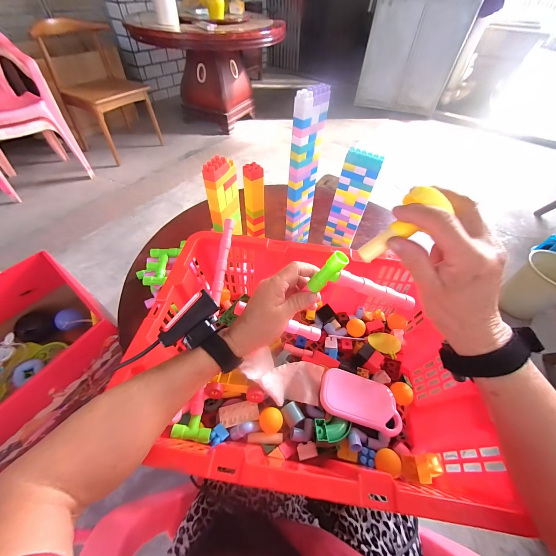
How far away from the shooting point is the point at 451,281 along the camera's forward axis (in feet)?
0.65

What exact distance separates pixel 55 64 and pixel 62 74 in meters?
0.06

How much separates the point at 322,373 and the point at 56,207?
1.92 m

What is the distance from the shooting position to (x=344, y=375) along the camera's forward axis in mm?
432

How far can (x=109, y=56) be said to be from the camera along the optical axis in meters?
1.66

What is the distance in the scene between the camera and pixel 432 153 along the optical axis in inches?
76.64

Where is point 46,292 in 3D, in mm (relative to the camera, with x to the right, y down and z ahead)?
(-563, 34, 618)

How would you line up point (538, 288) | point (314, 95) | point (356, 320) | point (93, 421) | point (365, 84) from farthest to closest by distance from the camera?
point (365, 84), point (538, 288), point (356, 320), point (314, 95), point (93, 421)

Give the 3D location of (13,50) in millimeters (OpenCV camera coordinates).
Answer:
(-1347, -1157, 1292)

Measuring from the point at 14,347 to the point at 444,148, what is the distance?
2.55m

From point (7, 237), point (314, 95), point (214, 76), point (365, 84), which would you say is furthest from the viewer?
point (365, 84)

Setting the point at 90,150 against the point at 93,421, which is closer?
the point at 93,421

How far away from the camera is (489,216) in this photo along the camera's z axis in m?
1.74

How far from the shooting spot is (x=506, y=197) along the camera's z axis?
1659mm

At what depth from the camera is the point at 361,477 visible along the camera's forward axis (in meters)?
0.26

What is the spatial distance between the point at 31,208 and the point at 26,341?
1.38 metres

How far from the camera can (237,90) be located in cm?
203.0

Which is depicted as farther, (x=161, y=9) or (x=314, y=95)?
(x=161, y=9)

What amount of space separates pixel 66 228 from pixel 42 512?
1840 mm

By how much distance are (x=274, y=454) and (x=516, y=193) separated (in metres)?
2.13

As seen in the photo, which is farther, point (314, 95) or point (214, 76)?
point (214, 76)

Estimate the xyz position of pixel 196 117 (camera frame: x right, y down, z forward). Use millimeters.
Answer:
(-685, -1343, 2128)

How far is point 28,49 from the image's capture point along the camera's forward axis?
1764 millimetres
